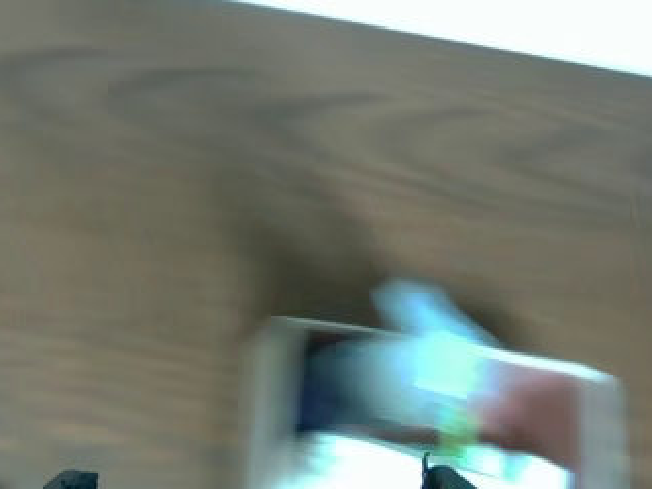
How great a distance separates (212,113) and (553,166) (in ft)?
0.917

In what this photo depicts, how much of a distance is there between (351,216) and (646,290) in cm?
24.6

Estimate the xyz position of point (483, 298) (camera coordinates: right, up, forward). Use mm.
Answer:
(113, -40, 500)

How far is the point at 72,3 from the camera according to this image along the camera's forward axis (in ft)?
1.574

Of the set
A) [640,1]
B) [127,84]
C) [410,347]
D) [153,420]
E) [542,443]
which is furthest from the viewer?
[640,1]

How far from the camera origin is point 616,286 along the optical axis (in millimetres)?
542

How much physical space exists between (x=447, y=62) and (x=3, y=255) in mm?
381

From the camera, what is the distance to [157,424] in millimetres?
396

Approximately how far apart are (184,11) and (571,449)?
405mm

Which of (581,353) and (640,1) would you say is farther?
(640,1)

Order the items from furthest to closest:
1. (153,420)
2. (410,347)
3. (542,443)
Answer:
(542,443) → (153,420) → (410,347)

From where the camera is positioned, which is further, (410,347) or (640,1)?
(640,1)

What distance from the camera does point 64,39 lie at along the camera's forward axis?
46.7 centimetres

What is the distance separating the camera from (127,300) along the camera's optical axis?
41.7 cm

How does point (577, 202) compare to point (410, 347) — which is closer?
point (410, 347)

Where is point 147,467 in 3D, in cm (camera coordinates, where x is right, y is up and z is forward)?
(-10.8, -13.5, 38.5)

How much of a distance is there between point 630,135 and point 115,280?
0.451 meters

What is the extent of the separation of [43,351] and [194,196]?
145 millimetres

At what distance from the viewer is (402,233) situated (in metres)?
0.498

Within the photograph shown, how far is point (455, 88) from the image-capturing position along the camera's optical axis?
1.843ft

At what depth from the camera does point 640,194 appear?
1.912 ft

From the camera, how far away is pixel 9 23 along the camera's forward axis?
1.502 ft

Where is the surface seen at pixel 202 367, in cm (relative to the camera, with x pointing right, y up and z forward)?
(-8.0, -7.9, 41.7)
